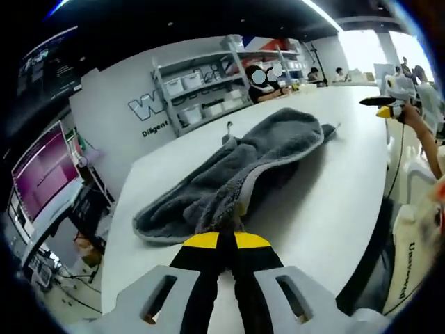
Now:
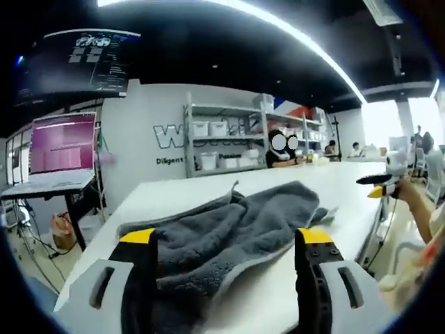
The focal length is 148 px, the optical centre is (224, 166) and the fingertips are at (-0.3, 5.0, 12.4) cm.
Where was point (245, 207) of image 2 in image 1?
[252, 144]
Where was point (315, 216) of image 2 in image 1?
[324, 132]
